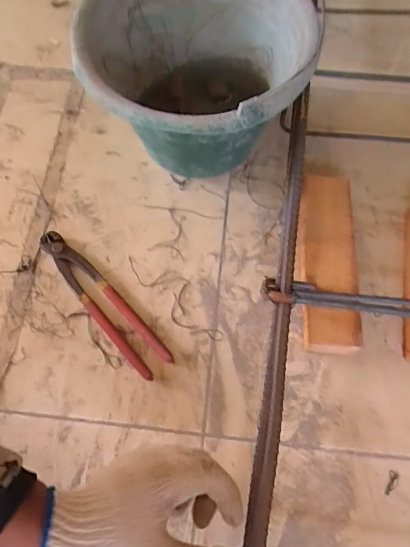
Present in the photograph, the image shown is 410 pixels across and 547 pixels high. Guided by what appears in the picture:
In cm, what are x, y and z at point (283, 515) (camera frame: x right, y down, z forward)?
(8.3, 25.3, 44.1)

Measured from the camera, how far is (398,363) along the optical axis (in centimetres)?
49.3

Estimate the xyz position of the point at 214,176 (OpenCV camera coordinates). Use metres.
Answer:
(0.013, -0.136, 0.591)

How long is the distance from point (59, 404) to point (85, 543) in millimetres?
201

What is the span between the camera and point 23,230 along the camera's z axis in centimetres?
56.5

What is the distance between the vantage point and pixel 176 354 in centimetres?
49.7

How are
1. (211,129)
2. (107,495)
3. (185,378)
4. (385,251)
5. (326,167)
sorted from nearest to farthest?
(107,495), (211,129), (185,378), (385,251), (326,167)

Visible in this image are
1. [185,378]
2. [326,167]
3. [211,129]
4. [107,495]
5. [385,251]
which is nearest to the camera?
[107,495]

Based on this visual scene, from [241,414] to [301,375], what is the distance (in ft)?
0.274

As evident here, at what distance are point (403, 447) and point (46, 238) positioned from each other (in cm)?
49.0

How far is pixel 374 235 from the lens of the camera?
56.3 cm

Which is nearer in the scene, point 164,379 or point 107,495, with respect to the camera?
point 107,495

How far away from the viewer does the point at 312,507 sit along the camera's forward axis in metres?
0.441

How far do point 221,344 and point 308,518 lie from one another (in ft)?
0.662

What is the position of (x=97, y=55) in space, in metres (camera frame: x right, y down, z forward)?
(-0.132, -0.268, 0.519)

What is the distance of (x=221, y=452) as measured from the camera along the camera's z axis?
45.6cm

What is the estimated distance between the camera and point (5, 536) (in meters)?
0.301

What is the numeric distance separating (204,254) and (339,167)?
0.239 metres

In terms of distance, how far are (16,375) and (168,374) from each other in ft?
0.584

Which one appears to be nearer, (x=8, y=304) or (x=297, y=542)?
(x=297, y=542)

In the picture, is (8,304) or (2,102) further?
(2,102)

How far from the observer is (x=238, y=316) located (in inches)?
20.31

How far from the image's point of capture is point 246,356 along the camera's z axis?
49.8 centimetres
